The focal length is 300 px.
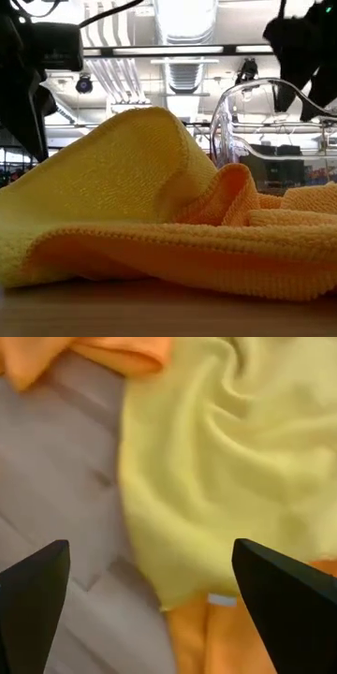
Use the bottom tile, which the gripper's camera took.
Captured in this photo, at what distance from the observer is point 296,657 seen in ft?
0.26

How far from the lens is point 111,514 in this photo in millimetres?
265

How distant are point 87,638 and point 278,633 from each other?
201mm

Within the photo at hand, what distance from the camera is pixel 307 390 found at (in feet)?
0.97

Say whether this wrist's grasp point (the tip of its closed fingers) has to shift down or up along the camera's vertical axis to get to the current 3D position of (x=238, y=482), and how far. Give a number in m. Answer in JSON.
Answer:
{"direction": "up", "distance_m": 0.038}

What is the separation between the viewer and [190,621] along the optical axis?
249mm

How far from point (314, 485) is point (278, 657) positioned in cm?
22.3

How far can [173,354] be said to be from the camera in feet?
0.96

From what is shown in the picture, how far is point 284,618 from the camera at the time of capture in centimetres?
8.4

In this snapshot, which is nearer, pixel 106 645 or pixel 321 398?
pixel 106 645

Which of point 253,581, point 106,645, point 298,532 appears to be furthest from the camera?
point 298,532

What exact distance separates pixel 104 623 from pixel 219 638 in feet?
0.30

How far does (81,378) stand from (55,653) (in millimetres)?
247

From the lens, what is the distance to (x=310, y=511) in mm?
276

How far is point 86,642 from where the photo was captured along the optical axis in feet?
0.81

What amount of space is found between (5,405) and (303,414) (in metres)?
0.28

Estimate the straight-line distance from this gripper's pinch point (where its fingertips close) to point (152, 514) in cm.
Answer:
15.8

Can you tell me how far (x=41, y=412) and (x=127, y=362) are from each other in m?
0.09

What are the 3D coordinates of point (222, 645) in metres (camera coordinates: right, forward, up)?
(0.042, 0.243, -0.108)

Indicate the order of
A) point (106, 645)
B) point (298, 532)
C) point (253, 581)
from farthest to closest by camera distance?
point (298, 532), point (106, 645), point (253, 581)

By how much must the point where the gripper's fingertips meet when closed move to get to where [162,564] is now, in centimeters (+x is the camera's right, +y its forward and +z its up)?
(-0.3, 15.0, -3.2)

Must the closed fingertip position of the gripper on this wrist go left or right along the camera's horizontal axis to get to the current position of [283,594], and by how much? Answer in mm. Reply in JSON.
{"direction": "right", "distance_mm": 33}

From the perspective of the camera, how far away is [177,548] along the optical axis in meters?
0.26

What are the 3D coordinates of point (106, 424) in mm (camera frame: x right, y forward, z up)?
(-57, 278, 75)

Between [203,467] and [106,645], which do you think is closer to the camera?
[106,645]

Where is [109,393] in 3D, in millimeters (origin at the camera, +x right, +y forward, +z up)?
(-55, 283, 106)

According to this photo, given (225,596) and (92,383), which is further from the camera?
(92,383)
